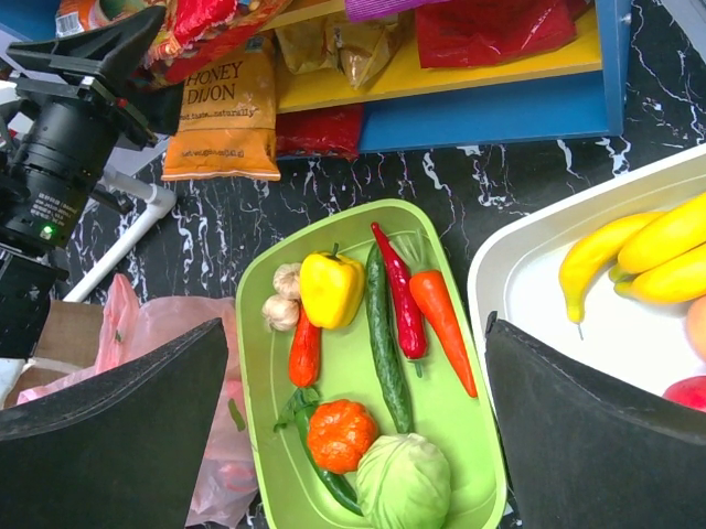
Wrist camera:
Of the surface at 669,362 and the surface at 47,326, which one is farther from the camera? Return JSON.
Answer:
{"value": "surface at 47,326"}
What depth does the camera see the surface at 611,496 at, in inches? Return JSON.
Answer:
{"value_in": 2.9}
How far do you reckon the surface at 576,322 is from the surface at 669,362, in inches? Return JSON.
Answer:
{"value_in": 3.3}
